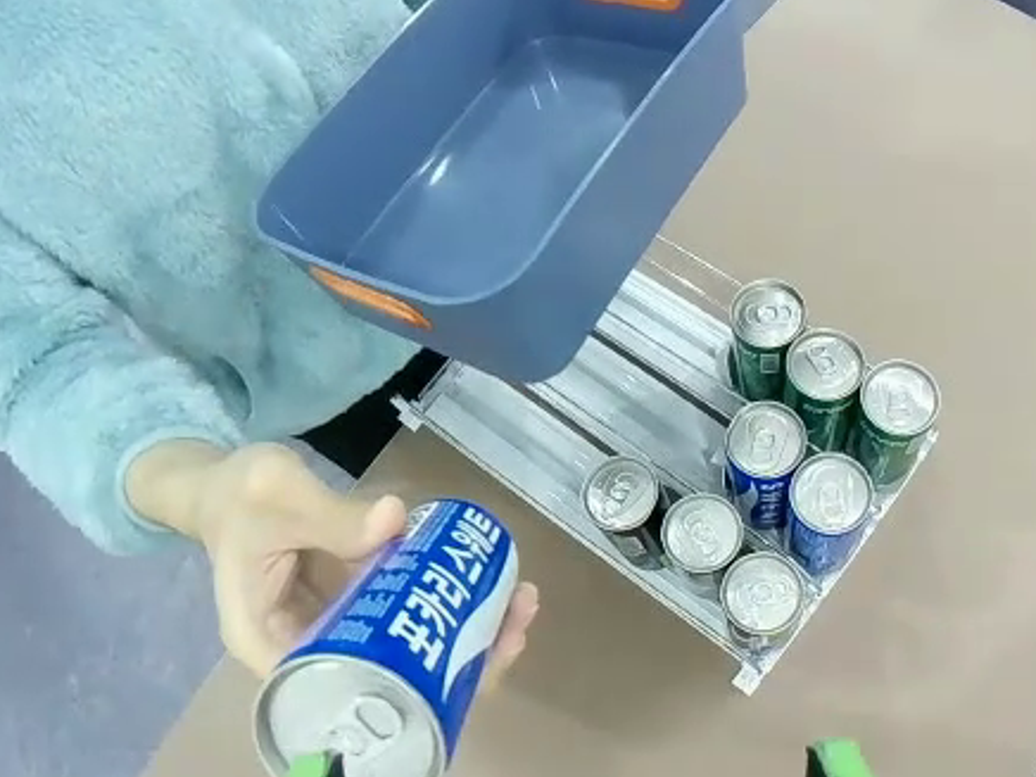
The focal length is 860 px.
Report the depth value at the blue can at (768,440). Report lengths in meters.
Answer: approx. 0.525m
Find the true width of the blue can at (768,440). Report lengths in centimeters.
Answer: approx. 4.3cm
